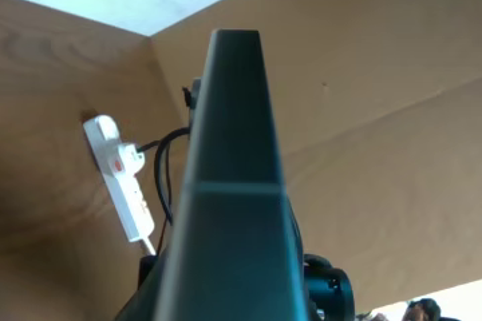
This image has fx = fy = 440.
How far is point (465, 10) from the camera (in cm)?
92.3
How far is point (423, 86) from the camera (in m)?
0.952
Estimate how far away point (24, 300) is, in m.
0.458
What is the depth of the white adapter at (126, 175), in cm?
71.6
